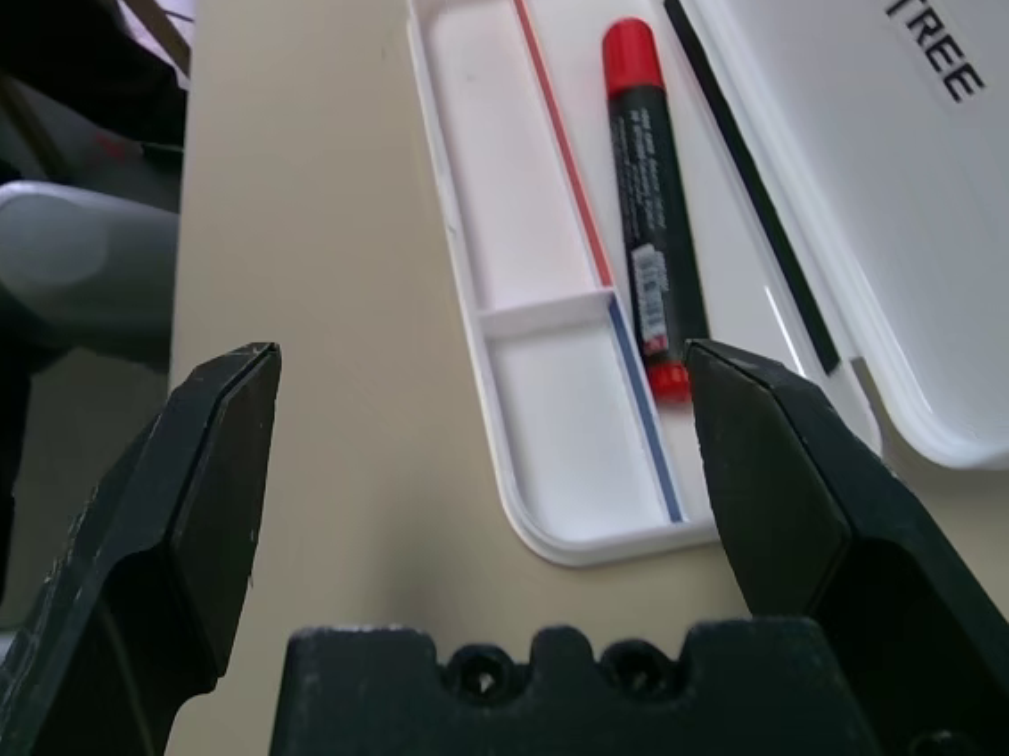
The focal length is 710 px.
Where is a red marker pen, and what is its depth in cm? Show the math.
Location: (671, 314)
Endpoints: (622, 214), (684, 207)
Span in pixels = √((684 - 622)² + (214 - 207)²) = 62 px
Physical span ≈ 1.6 cm
Distance = focal length · physical span / span in pixels = 710 · 1.6 / 62 = 18.3 cm
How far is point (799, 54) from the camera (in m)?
0.19
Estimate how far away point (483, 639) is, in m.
0.16
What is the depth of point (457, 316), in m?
0.20
